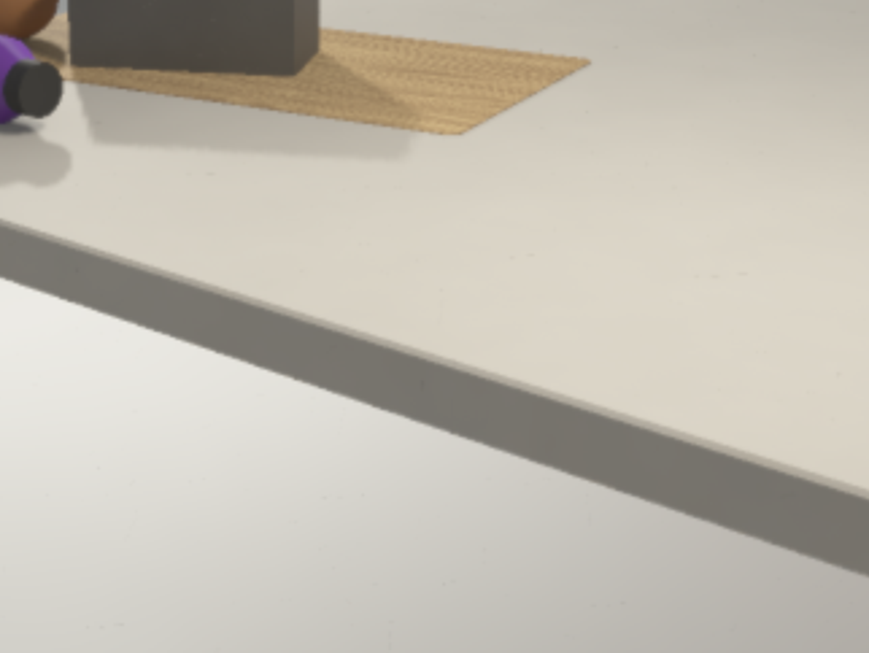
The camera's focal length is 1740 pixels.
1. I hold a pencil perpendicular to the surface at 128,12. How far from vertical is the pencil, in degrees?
90°.
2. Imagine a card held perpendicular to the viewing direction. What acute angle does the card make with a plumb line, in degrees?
22°.
